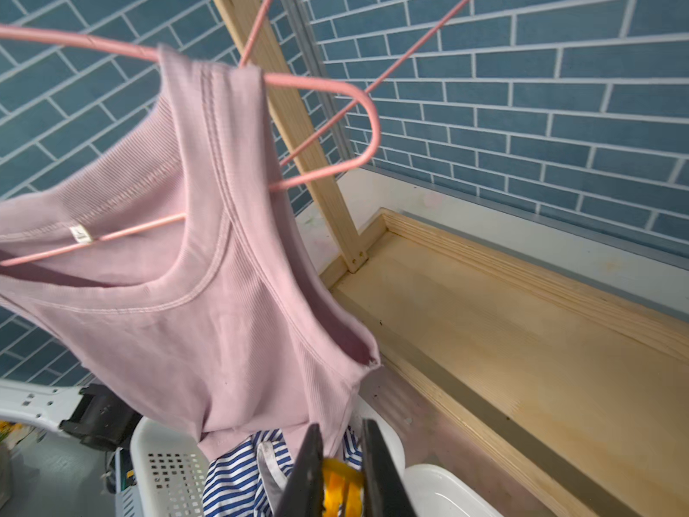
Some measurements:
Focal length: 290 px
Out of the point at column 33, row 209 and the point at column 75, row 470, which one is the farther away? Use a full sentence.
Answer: As for the point at column 33, row 209 and the point at column 75, row 470, the farther away is the point at column 75, row 470.
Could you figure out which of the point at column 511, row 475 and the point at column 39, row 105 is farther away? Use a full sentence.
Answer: Given the point at column 511, row 475 and the point at column 39, row 105, the farther one from the lens is the point at column 39, row 105.
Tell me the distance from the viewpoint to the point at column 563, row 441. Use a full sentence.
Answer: The point at column 563, row 441 sits 0.336 m from the camera.
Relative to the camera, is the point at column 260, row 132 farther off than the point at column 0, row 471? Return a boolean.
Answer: false
